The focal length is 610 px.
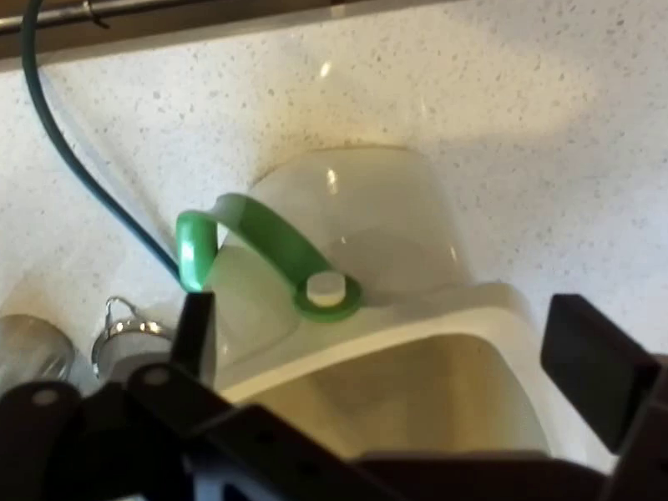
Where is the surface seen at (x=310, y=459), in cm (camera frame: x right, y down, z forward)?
(-0.3, 3.0, 8.7)

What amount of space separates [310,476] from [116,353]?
46.6cm

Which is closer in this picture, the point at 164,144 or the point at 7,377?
the point at 164,144

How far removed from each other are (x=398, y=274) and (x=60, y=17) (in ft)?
1.09

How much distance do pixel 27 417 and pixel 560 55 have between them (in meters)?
0.36

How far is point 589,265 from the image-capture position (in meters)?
0.46

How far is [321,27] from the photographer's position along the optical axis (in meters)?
0.36

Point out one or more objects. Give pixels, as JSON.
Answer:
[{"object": "dark cord", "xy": [30, 50]}]

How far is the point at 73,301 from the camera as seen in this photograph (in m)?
0.49

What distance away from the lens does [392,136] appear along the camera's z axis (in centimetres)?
40.2

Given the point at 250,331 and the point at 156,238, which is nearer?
the point at 250,331

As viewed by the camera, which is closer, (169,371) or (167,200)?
(169,371)

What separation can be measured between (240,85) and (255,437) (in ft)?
1.06

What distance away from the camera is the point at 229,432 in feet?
0.30

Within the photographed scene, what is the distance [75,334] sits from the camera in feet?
1.68

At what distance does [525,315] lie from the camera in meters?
0.23

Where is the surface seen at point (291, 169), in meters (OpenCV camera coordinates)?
(-0.027, -0.052, 0.391)

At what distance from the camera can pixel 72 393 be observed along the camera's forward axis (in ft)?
0.35
